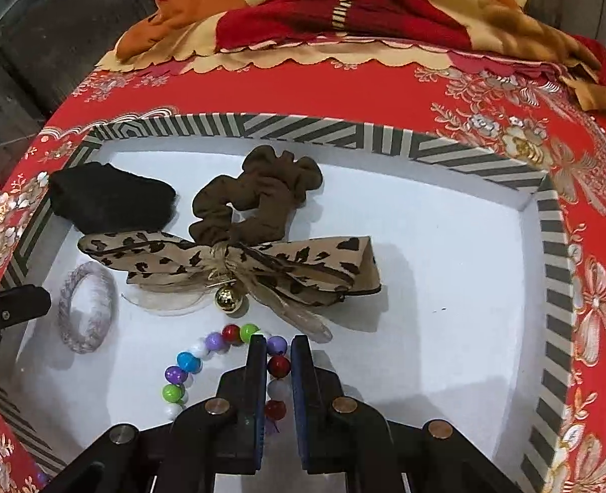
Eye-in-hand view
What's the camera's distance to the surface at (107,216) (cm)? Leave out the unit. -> 16.3
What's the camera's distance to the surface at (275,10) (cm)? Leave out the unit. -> 27.1
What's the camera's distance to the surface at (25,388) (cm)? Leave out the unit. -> 14.1
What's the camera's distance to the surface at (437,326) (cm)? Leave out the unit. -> 13.5
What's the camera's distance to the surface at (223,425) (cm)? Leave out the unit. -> 7.0
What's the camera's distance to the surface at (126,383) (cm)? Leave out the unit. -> 13.9
